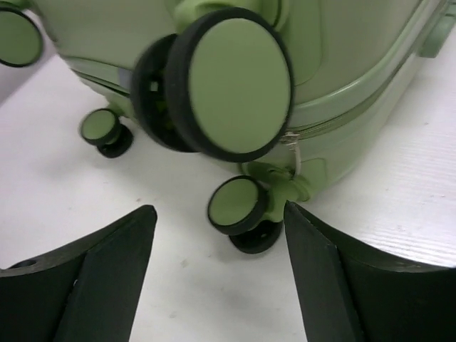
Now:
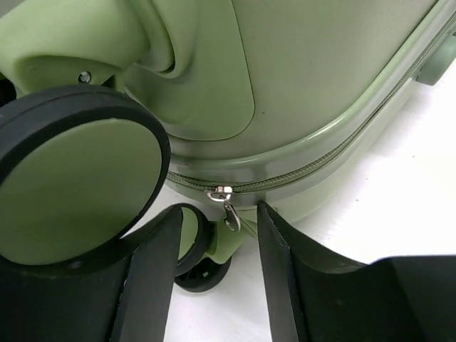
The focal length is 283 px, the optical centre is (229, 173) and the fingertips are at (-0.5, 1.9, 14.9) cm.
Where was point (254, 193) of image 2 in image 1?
[313, 138]
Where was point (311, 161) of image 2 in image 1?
[355, 104]
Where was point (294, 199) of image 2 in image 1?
[340, 148]
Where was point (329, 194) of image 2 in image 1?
[362, 151]
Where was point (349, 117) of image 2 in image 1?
[380, 68]
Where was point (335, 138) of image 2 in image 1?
[371, 84]
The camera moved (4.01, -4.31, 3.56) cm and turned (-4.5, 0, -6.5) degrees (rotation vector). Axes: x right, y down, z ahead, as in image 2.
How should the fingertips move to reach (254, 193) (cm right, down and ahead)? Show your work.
Match in image 1: (313, 138)
Lens distortion: small
Without the rotation = (313, 138) rotated by (4.5, 0, 6.5) degrees = (319, 125)
Disparity in y = 125 − 193 = -68 px
Pixels from centre = 125 − 173 = -48 px
Depth = (focal length × move down − pixels from centre × move ahead) / disparity = (283 × (-4.31) − (-48) × 3.56) / (-68) = (-1219.73 − (-170.88)) / (-68) = -1048.85 / (-68) = 15.4 cm
Right of the camera = (x − centre x) × depth / focal length = (254 − 229) × 15.4 / 283 = 1.4 cm
Down from the camera = (y − centre y) × depth / focal length = (193 − 173) × 15.4 / 283 = 1.1 cm
Offset = (right, down, depth) − fingertips = (1.4, 1.1, 15.4) − (-0.5, 1.9, 14.9) = (1.9, -0.8, 0.5) cm
If I closed now, would that point be between the fingertips? maybe
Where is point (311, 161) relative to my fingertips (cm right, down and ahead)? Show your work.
Match in image 1: (355, 104)
Lens distortion: small
Without the rotation = (355, 104) rotated by (4.5, 0, 6.5) degrees = (366, 95)
Disparity in y = 95 − 161 = -66 px
Pixels from centre = 95 − 173 = -78 px
Depth = (focal length × move down − pixels from centre × move ahead) / disparity = (283 × (-4.31) − (-78) × 3.56) / (-66) = (-1219.73 − (-277.68)) / (-66) = -942.05 / (-66) = 14.3 cm
Right of the camera = (x − centre x) × depth / focal length = (311 − 229) × 14.3 / 283 = 4.1 cm
Down from the camera = (y − centre y) × depth / focal length = (161 − 173) × 14.3 / 283 = -0.6 cm
Offset = (right, down, depth) − fingertips = (4.1, -0.6, 14.3) − (-0.5, 1.9, 14.9) = (4.6, -2.5, -0.6) cm
If I closed now, would that point be between the fingertips? no
